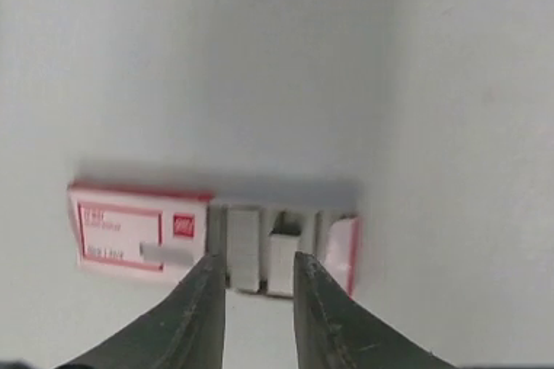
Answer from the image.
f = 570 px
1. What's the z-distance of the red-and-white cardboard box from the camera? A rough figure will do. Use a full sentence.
Measured from the camera, the red-and-white cardboard box is 10 in away.
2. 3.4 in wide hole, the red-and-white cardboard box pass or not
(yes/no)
yes
